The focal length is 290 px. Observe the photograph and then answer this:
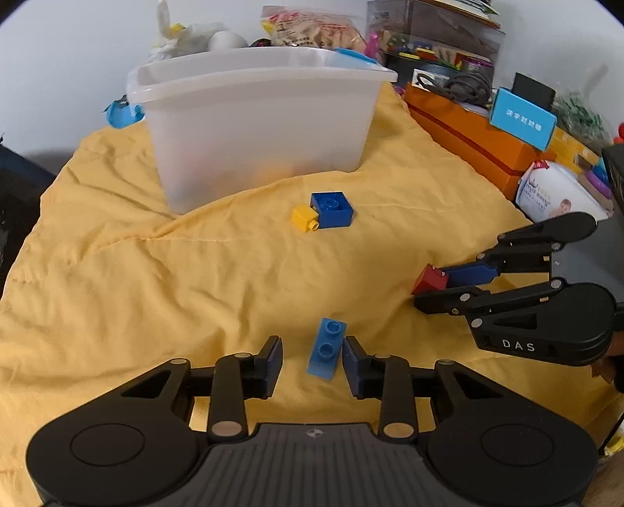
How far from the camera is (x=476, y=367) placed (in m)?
0.17

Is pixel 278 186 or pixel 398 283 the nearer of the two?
pixel 398 283

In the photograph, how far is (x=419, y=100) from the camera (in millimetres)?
450

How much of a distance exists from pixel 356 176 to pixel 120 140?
1.132 ft

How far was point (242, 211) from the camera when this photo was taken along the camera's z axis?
0.25 m

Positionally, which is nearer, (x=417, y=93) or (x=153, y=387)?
(x=153, y=387)

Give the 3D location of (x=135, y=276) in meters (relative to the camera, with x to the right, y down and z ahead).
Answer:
(-0.134, -0.001, 0.192)

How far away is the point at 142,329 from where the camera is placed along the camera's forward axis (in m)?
0.17

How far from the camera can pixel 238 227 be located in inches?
9.37

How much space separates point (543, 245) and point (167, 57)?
67.6 cm

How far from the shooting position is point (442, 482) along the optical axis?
4.2 cm

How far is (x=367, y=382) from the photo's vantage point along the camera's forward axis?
0.10m

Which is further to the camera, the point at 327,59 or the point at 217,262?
the point at 327,59

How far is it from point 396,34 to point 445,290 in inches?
25.00

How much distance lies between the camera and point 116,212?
23.4 centimetres

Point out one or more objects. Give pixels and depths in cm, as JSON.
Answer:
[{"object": "translucent bin", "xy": [257, 129], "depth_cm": 22.9}, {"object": "yellow brick", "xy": [305, 218], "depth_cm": 23.6}, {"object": "dark blue brick", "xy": [332, 210], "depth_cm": 24.8}, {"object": "light blue two-stud plastic brick", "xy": [326, 348], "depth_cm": 15.2}, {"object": "yellow quilt", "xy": [156, 273], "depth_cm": 19.4}]

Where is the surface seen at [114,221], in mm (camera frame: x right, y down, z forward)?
(-185, -53, 224)

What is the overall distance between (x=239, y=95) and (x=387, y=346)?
216mm
